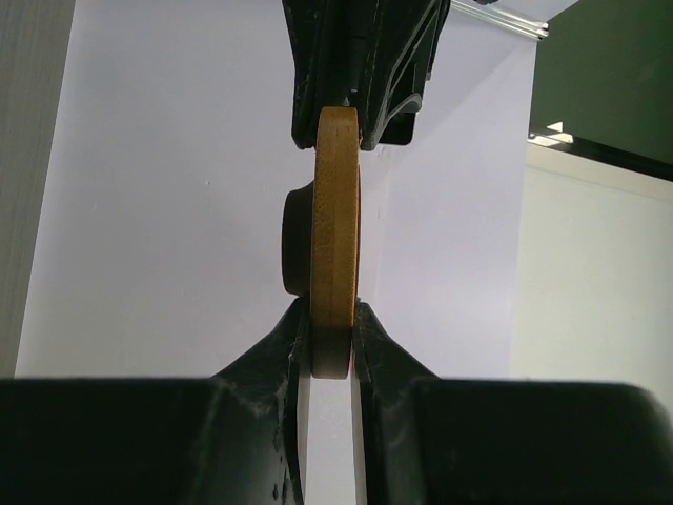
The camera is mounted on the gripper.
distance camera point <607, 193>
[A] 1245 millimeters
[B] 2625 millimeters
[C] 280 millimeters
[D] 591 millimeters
A
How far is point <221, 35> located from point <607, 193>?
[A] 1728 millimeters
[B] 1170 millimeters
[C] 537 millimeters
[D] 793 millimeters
B
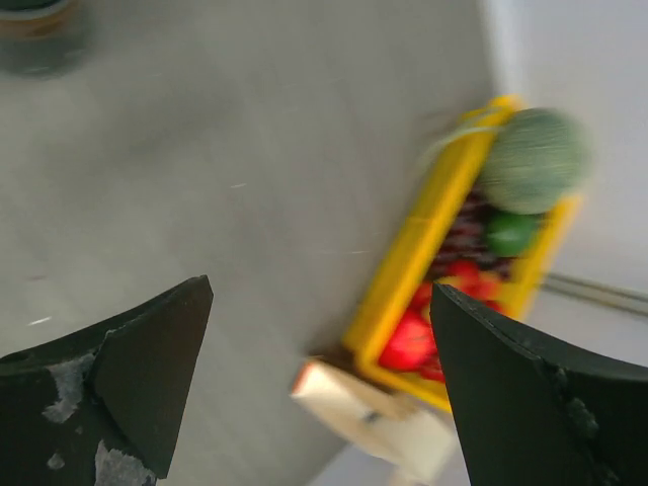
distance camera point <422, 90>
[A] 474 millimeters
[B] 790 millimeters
A
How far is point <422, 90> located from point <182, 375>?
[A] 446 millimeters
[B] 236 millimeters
A
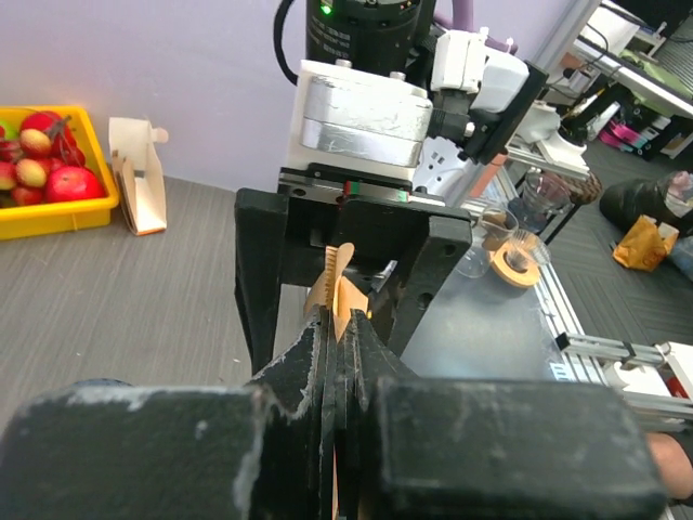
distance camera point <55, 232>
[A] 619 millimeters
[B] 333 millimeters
A
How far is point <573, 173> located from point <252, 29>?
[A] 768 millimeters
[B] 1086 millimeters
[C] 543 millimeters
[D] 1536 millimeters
B
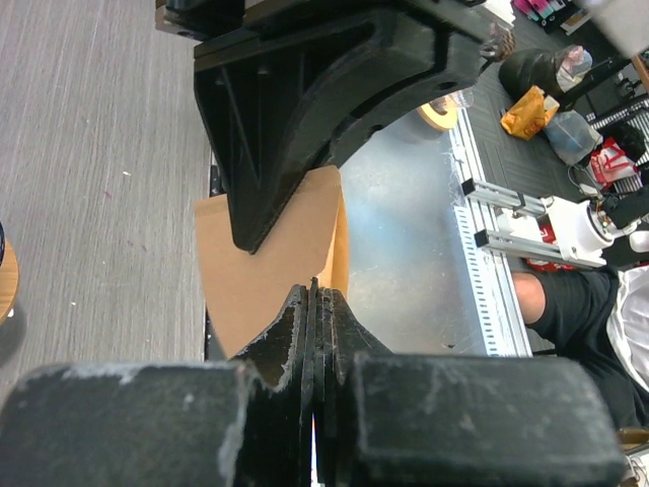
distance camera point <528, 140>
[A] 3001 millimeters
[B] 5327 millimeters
A
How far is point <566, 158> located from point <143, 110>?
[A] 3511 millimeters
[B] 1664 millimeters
A
